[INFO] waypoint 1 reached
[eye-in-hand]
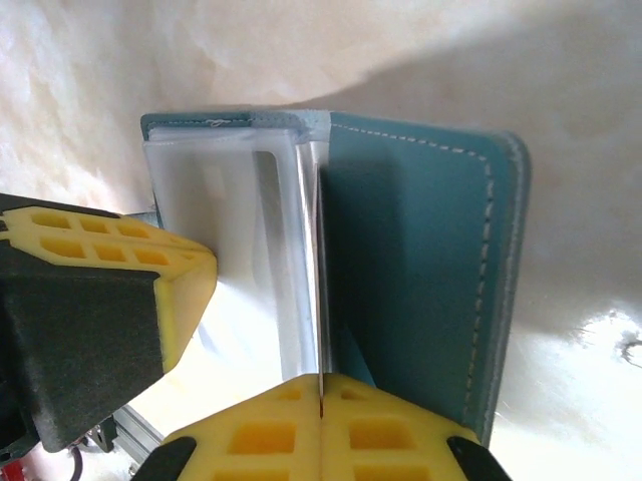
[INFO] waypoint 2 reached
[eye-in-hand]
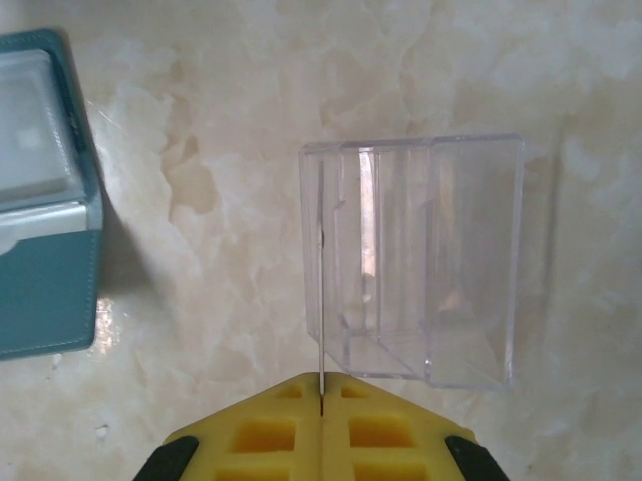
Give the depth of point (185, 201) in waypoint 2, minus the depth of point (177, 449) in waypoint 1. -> 14.6 cm
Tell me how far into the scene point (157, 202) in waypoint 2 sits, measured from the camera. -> 20.6 cm
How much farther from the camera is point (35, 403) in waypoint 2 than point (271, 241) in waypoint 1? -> 9.9 cm
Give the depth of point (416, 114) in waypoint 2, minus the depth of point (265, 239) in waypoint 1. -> 6.9 cm
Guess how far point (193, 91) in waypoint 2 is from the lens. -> 19.5 cm
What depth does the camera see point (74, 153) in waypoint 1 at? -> 20.5 cm
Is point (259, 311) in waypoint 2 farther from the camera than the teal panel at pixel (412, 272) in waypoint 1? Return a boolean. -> true
